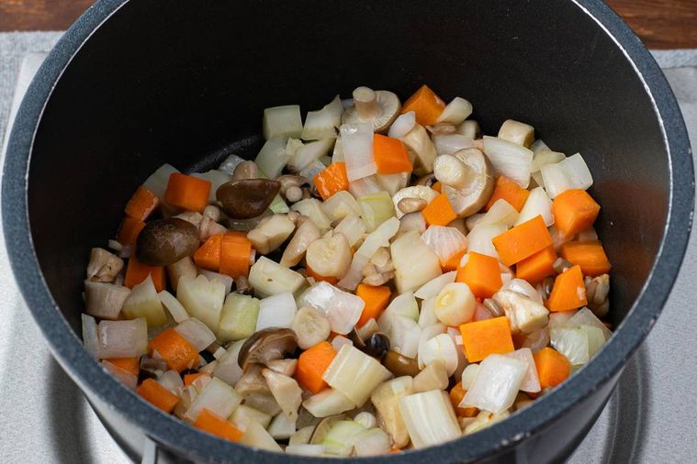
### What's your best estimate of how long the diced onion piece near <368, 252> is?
about 1.2 in

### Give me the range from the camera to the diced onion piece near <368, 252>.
about 19.4 in

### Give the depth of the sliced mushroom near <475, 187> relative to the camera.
about 19.5 in

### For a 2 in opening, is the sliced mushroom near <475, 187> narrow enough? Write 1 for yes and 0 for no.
1

